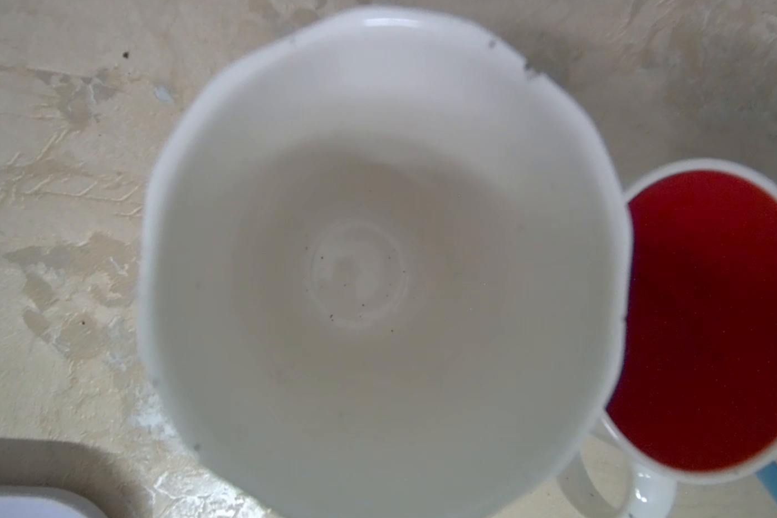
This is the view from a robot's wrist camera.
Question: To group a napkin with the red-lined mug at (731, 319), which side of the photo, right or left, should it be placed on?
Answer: right

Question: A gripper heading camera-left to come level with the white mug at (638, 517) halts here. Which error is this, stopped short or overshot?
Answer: overshot

